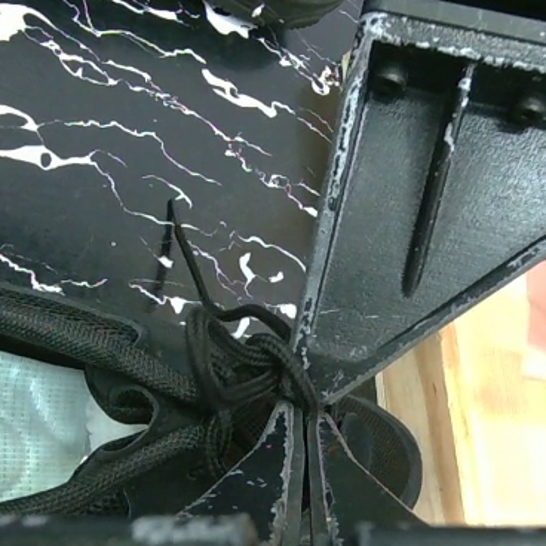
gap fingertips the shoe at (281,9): 30.3 cm
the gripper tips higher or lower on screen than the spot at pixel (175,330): lower
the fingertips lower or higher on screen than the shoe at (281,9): lower
